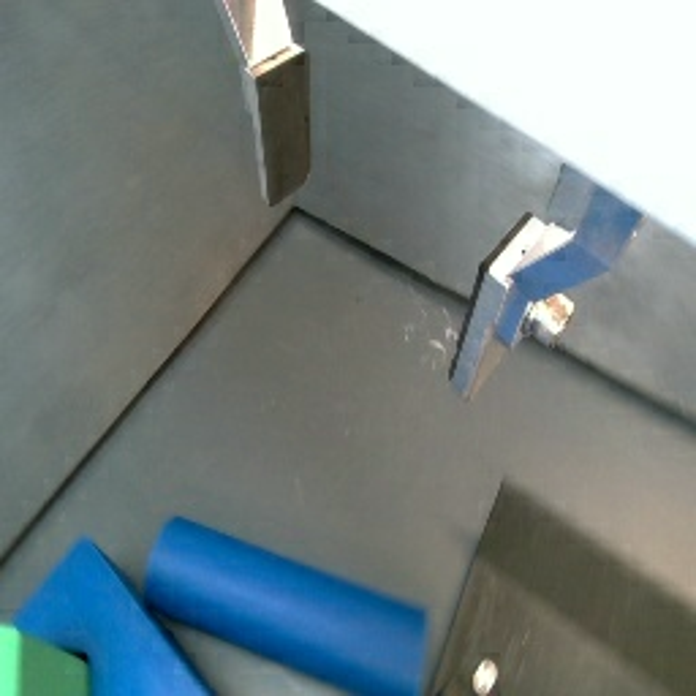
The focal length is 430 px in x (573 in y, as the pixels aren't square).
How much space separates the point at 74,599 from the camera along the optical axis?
0.21 metres

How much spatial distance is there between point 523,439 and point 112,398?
0.30 m

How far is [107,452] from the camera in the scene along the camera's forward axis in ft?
1.00

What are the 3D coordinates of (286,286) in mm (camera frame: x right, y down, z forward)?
(-47, -43, 380)

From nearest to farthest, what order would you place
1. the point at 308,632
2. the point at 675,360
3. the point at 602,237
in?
1. the point at 602,237
2. the point at 308,632
3. the point at 675,360

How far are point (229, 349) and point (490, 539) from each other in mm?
221

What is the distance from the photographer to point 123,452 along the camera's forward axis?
0.31m

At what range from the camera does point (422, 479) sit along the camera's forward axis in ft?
0.95

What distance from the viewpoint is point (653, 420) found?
0.31 metres

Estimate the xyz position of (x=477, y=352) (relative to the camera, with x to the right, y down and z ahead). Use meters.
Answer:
(0.041, 0.000, 0.126)

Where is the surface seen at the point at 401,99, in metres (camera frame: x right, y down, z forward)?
(0.054, -0.165, 0.371)

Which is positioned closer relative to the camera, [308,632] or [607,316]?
[308,632]

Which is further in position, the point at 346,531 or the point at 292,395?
the point at 292,395

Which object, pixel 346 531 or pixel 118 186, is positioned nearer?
pixel 346 531

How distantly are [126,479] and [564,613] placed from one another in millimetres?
286

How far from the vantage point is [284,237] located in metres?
0.41

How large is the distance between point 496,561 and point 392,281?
195 mm

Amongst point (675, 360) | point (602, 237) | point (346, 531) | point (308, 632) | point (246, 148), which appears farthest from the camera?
point (246, 148)

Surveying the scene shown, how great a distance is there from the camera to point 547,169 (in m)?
0.33

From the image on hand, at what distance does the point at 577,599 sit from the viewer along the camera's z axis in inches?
9.31

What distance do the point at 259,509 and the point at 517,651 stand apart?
0.547 ft

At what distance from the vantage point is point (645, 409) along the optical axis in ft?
1.02

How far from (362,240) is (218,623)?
266 mm
